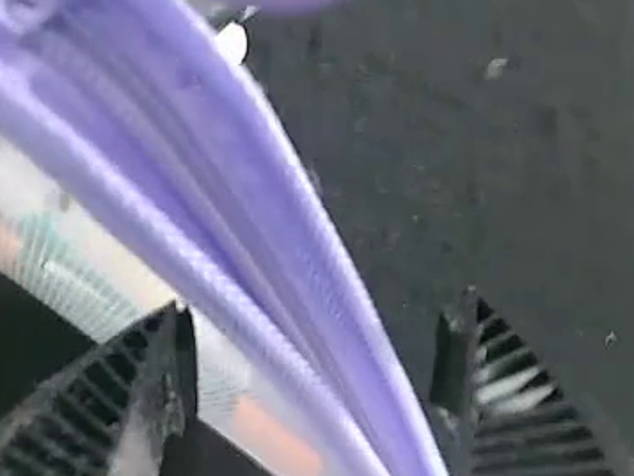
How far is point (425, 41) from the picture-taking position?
1.350 ft

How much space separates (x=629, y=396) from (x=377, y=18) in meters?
0.250

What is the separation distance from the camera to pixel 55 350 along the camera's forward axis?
28.0cm

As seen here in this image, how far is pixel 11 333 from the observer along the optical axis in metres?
0.272

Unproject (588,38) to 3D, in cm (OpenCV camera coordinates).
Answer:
(15.8, -11.8, 49.2)

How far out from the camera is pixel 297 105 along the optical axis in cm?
35.8

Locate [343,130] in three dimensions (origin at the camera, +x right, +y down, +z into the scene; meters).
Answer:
(0.012, -0.050, 0.373)

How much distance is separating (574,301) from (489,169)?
0.088 metres

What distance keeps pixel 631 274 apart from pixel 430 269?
0.505ft

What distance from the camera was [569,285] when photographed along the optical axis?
17.78 inches

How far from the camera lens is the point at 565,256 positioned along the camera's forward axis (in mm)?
453

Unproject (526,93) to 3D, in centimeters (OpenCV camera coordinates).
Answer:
(11.3, -7.9, 45.2)

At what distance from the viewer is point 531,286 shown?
43.4 cm

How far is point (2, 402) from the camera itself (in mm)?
268

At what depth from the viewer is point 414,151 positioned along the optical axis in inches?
15.63
